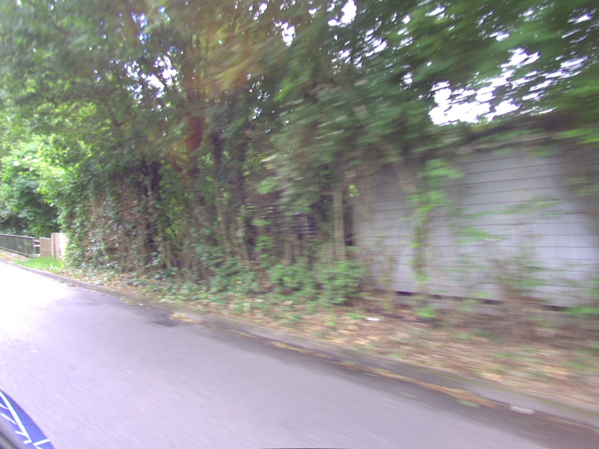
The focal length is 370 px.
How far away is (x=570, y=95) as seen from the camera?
3100 millimetres

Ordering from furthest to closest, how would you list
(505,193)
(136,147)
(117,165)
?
1. (117,165)
2. (136,147)
3. (505,193)

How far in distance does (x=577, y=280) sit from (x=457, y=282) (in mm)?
1529

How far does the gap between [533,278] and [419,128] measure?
2088 millimetres

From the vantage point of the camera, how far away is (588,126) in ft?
10.4

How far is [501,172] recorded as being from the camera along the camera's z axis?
4.56m

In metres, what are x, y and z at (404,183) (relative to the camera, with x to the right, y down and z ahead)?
(1.33, -0.51, 4.68)

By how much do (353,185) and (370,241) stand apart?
2.53ft

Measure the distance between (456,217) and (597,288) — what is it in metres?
1.58

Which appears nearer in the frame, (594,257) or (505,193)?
(594,257)

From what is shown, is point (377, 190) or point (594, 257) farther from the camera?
point (377, 190)

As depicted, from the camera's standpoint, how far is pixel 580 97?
119 inches

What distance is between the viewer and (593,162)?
3307 millimetres

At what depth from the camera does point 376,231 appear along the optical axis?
571cm

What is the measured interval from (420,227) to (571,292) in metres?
1.70

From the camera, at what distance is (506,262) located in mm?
3665

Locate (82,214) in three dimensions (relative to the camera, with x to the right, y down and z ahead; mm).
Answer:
(-7021, -301, 12239)

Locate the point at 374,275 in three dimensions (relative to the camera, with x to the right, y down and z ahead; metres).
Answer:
(1.17, 0.77, 5.75)

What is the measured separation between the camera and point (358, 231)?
227 inches

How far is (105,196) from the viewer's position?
10.8 meters

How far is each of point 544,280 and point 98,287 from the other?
920cm

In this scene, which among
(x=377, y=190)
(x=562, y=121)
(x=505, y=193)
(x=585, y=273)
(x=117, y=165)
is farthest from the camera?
(x=117, y=165)
